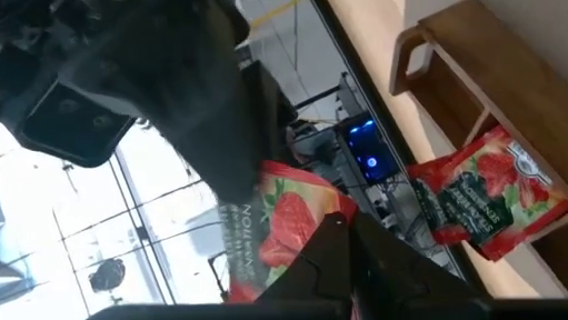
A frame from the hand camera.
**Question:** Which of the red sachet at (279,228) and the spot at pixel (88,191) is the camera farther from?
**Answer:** The spot at pixel (88,191)

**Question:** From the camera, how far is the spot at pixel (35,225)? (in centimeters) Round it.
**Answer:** 334 centimeters

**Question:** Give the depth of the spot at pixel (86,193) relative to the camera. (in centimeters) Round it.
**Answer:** 338 centimeters

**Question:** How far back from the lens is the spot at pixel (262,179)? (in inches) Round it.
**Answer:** 5 inches

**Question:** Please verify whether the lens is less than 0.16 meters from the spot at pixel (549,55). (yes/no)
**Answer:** No

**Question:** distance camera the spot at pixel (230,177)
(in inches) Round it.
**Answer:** 5 inches

